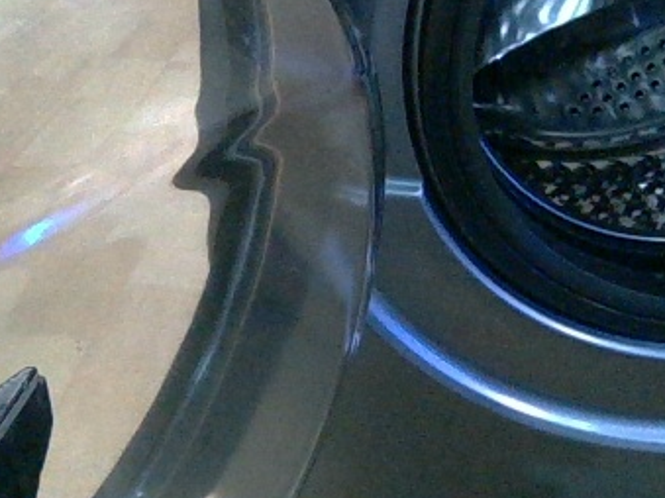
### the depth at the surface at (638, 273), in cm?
54.4

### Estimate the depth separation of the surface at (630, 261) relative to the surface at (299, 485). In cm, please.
29.8

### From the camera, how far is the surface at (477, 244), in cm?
49.0

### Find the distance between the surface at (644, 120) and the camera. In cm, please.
81.0

